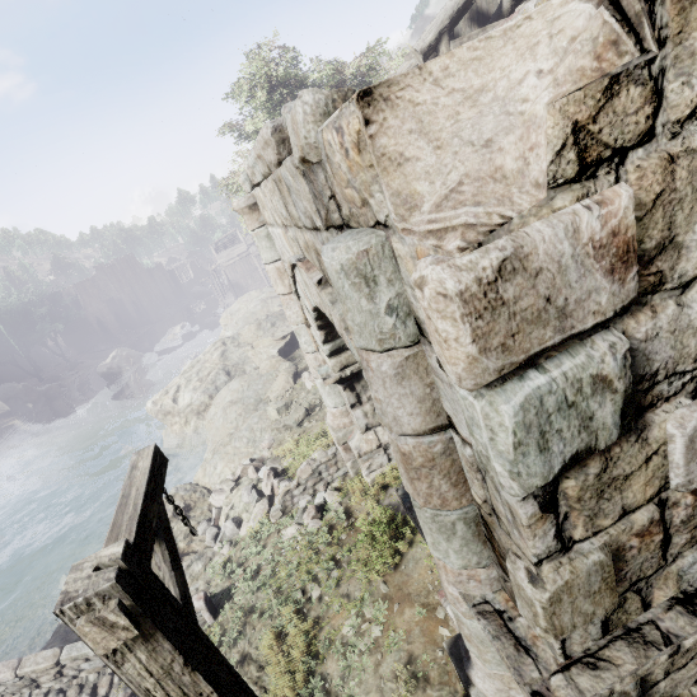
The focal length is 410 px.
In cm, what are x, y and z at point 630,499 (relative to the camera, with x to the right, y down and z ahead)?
(155, 84, 226)

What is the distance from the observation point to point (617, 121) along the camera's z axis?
5.16 feet

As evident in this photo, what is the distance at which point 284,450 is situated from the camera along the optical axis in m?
11.9

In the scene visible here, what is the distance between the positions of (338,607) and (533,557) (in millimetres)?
5372

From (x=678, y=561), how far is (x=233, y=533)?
32.5 ft

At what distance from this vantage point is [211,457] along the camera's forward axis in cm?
1350

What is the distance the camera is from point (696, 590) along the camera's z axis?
8.77 ft

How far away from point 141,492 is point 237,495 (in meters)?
9.50

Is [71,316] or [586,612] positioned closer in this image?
[586,612]

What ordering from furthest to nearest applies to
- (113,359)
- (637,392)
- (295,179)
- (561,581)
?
1. (113,359)
2. (295,179)
3. (561,581)
4. (637,392)

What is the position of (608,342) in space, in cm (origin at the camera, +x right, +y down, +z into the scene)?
(113, -2, 182)

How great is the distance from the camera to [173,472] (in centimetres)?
1849

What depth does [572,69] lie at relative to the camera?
1472 millimetres

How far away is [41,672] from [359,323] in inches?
393

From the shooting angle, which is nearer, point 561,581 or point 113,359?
point 561,581

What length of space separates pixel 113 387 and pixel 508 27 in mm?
42910

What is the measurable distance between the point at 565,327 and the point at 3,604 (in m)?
20.3

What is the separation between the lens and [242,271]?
60902 millimetres

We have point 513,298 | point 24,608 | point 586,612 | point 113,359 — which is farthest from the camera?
point 113,359

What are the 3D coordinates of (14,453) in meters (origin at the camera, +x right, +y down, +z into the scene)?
(-25.72, 8.11, 30.24)

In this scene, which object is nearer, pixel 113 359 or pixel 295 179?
pixel 295 179

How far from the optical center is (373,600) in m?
6.20

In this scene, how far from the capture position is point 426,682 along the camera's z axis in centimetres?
486
